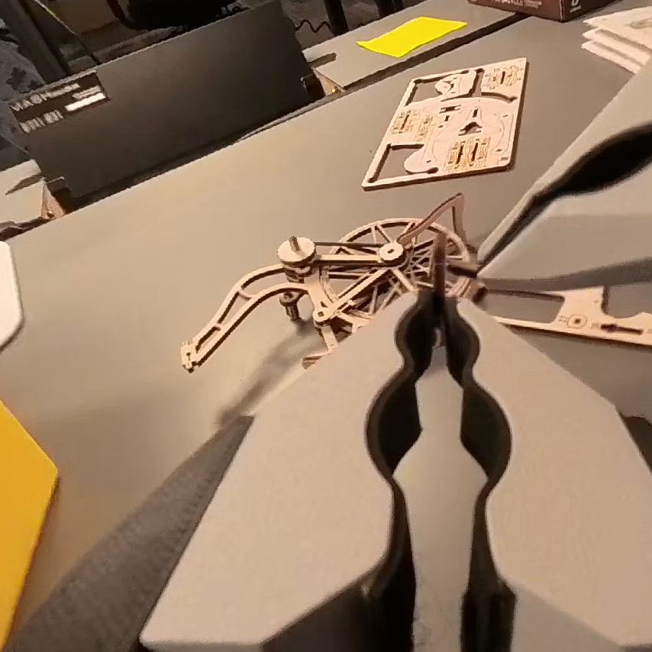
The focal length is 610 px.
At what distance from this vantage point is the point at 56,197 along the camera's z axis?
0.596 metres

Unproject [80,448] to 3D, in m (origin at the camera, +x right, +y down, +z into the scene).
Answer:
(-0.098, 0.054, 0.284)

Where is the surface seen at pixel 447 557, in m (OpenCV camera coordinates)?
(0.038, 0.070, 0.177)

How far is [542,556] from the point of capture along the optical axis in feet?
0.223

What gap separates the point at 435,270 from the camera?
0.478ft

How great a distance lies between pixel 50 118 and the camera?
597 millimetres

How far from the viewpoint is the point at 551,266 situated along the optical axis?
125 mm

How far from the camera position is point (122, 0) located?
313.8cm

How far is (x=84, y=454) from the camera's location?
0.280 m

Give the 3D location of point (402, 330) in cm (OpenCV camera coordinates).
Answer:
(1.7, 0.1, 11.9)

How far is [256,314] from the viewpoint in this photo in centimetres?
31.7

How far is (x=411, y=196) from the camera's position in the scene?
1.162 ft
